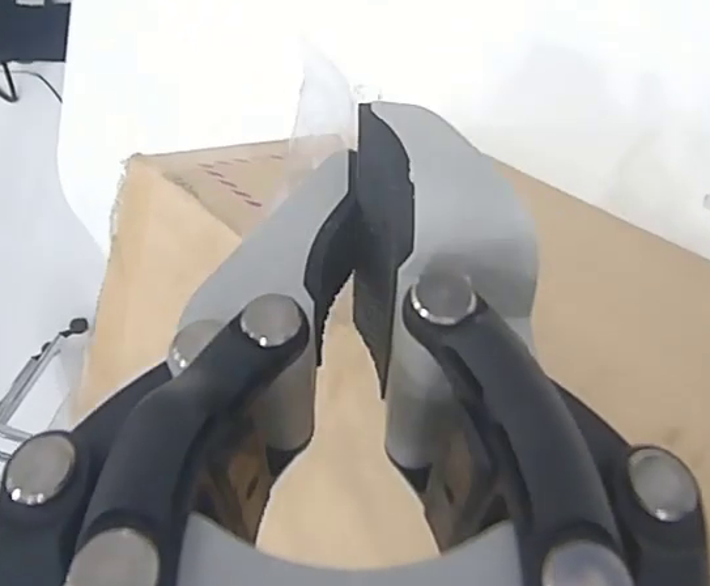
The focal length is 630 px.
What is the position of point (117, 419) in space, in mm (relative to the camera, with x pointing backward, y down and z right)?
(-85, 16, -31)

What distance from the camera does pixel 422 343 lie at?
0.274ft

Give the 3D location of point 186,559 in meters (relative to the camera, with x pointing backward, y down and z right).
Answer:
(-0.068, 0.026, -0.017)

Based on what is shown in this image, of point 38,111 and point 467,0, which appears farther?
point 38,111

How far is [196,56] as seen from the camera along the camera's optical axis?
436mm

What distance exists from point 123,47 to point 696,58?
458mm

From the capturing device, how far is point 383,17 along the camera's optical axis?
0.31 m

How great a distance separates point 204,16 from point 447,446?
1.341 ft

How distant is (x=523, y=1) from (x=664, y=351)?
161 millimetres

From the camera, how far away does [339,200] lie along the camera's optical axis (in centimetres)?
11.2

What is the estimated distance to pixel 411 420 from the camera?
0.305ft

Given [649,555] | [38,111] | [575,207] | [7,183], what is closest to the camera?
[649,555]

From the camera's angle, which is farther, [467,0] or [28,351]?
[28,351]

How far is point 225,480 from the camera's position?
0.271 ft

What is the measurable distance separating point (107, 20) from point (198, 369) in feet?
1.77

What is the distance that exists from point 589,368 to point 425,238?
86mm

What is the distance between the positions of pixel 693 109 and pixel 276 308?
200 mm

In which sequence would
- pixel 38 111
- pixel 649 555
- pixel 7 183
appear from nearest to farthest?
pixel 649 555, pixel 38 111, pixel 7 183

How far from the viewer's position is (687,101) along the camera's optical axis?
0.22 m

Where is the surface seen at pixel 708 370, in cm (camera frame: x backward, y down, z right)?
(-16.9, 2.1, 9.2)

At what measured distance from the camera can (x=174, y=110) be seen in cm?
47.5

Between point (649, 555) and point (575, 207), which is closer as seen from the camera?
point (649, 555)

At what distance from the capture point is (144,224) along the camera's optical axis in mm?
194
